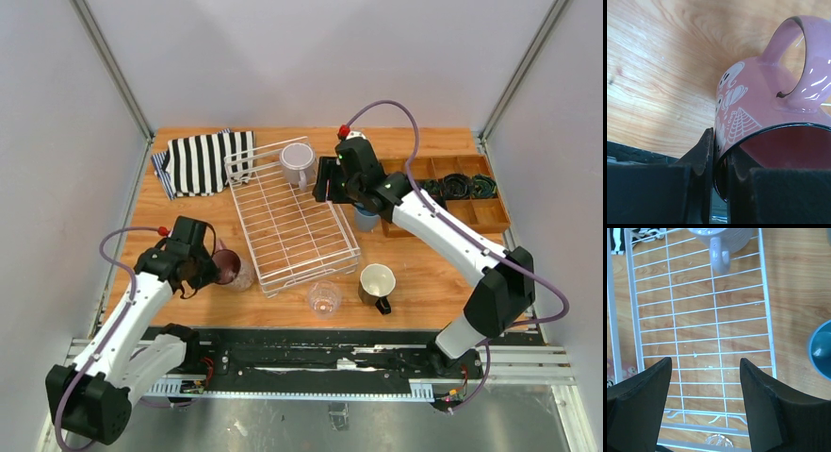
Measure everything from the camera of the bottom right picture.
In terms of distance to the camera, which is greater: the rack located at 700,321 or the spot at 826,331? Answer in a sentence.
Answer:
Of the rack located at 700,321 and the spot at 826,331, the one sitting further away is the rack located at 700,321.
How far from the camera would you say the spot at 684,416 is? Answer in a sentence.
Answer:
Seen from the camera, the spot at 684,416 lies at a depth of 15.3 inches.
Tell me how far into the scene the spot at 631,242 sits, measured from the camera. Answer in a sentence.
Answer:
The spot at 631,242 lies at roughly 14.6 inches from the camera.
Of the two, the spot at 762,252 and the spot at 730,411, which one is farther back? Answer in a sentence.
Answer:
In terms of distance to the camera, between the spot at 762,252 and the spot at 730,411 the larger belongs to the spot at 730,411.
